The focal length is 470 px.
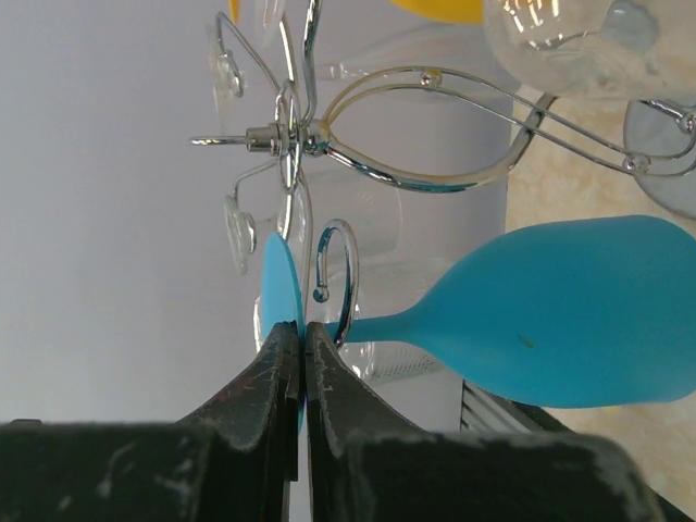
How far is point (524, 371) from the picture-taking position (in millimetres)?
172

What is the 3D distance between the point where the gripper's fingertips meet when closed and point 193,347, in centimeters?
44.9

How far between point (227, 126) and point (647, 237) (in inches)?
16.70

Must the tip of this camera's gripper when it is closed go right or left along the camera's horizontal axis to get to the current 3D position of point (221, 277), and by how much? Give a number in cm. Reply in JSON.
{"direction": "left", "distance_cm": 13.5}

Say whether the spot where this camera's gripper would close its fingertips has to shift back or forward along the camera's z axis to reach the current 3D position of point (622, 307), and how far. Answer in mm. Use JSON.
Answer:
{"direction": "forward", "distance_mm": 25}

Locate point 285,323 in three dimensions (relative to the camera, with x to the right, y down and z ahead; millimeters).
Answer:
(-19, 18, 137)

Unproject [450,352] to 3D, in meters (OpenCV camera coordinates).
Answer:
(0.037, 0.034, 0.174)

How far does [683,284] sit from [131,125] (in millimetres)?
479

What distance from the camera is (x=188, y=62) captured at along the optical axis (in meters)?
0.48

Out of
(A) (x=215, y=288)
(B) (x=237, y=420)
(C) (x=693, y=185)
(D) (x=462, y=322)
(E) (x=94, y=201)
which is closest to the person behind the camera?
(B) (x=237, y=420)

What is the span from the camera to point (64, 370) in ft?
1.67

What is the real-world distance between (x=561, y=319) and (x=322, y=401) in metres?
0.12

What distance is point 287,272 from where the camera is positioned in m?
0.15

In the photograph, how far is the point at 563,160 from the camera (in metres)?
0.49

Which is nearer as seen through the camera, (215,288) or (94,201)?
(94,201)

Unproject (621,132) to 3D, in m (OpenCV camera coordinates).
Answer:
(0.237, -0.112, 0.424)

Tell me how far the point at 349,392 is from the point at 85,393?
54.7cm

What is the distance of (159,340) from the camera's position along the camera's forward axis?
538mm

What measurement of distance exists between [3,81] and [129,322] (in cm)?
27.4

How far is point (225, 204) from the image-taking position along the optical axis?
0.52m

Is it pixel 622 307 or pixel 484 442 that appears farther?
pixel 622 307

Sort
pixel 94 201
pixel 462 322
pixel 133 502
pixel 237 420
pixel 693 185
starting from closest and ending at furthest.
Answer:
pixel 133 502
pixel 237 420
pixel 462 322
pixel 693 185
pixel 94 201

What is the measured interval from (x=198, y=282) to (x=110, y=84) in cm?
22.8

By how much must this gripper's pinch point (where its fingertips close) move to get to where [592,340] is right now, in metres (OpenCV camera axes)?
(0.100, 0.007, 0.023)

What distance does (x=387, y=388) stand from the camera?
67.2 centimetres

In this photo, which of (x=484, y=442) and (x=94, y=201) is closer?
(x=484, y=442)

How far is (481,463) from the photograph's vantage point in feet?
0.11
